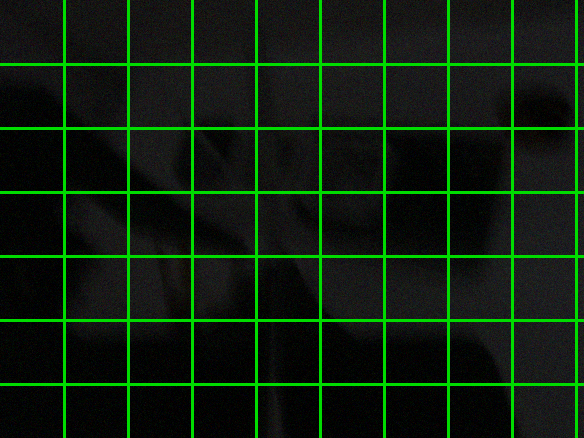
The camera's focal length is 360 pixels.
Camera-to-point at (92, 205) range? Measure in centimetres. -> Roughly 72.5 cm
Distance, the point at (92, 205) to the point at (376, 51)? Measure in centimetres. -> Roughly 60.6 cm
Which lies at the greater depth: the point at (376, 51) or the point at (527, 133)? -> The point at (376, 51)
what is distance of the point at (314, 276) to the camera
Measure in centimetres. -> Roughly 48.8 cm
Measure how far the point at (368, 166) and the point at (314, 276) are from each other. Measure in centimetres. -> Roughly 16.2 cm
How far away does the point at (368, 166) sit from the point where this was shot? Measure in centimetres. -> Roughly 43.2 cm
